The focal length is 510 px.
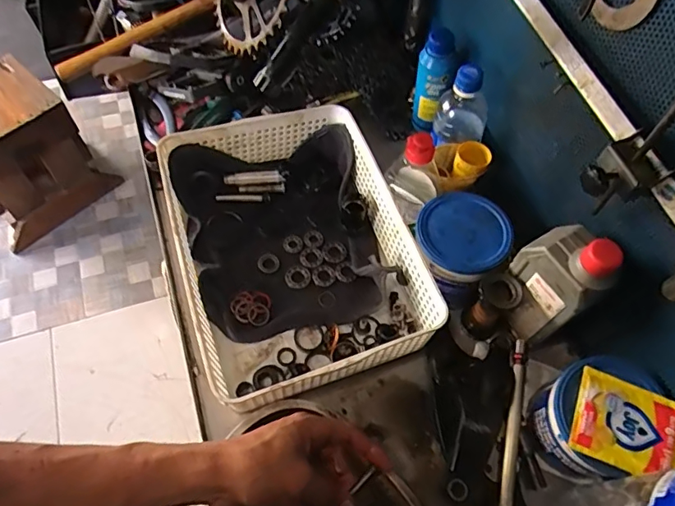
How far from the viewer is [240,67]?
27.48 inches

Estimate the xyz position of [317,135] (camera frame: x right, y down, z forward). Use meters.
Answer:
(-0.027, -0.156, 0.675)

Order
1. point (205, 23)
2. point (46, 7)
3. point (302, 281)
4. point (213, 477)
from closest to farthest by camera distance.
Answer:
point (213, 477), point (302, 281), point (205, 23), point (46, 7)

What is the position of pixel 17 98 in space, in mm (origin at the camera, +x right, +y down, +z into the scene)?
(-817, -393, 1293)

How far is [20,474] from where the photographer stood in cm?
35.7

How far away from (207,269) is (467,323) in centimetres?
30.8

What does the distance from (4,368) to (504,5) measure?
1.479 metres

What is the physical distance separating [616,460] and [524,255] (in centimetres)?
19.7

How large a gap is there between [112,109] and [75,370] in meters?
0.964

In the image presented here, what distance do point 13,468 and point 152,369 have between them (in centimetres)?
108.3

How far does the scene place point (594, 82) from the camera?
432 millimetres

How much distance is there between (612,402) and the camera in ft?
1.513

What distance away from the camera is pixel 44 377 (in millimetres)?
1369

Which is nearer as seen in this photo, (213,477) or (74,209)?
(213,477)

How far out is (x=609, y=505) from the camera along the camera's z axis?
0.484 meters

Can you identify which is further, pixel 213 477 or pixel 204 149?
pixel 204 149

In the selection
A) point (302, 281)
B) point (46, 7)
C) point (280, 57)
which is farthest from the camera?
point (46, 7)

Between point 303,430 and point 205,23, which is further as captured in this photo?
point 205,23

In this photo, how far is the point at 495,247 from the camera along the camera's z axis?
54.5cm

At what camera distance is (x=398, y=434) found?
53.9 centimetres

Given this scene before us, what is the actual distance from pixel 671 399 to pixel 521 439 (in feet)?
0.466

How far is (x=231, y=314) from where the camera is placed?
57.2 cm

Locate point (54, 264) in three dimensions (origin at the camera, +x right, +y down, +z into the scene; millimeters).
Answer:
(-862, 34, 1541)
